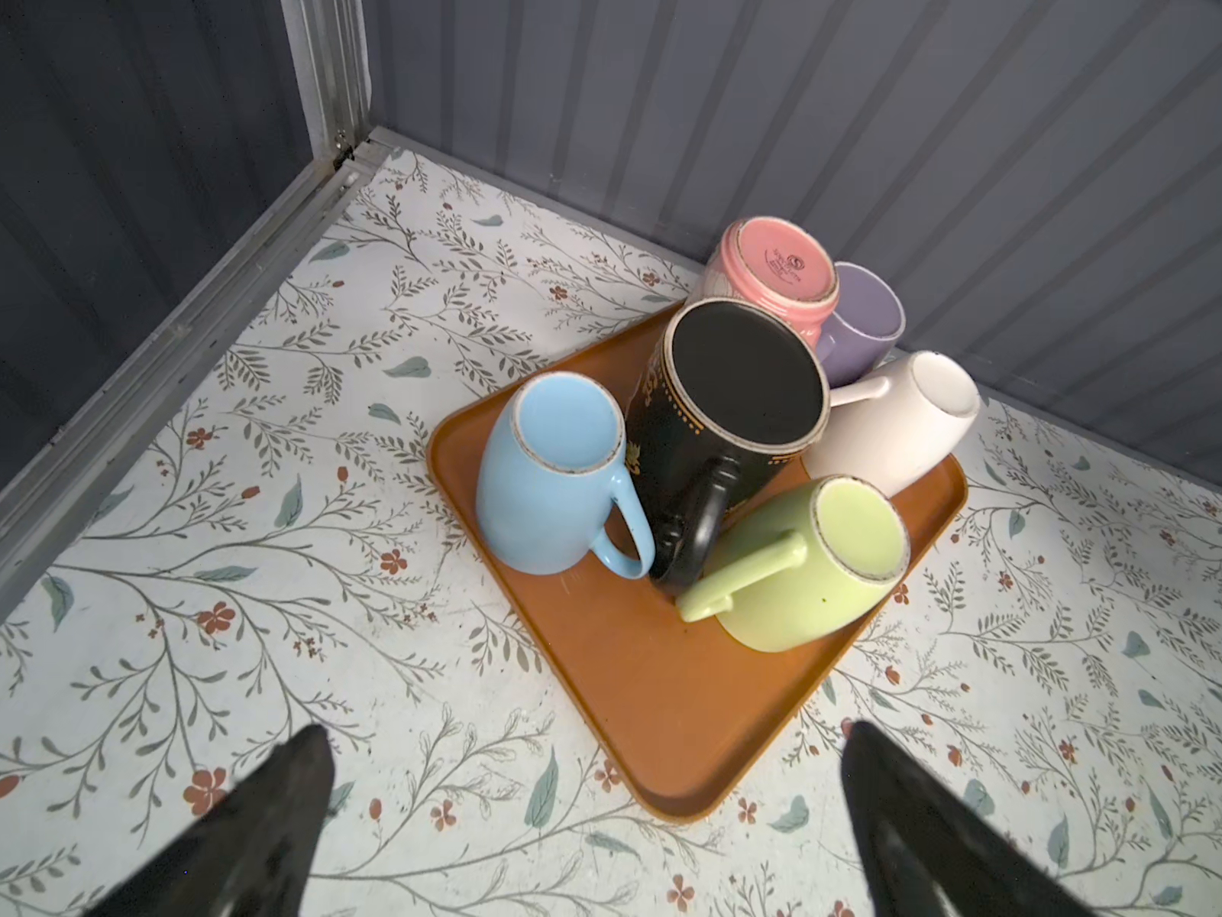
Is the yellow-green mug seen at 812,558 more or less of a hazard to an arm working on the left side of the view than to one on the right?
less
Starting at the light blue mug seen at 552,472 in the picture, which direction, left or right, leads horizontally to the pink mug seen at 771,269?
right
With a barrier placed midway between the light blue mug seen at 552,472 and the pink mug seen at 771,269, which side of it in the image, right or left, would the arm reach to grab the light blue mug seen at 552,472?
left
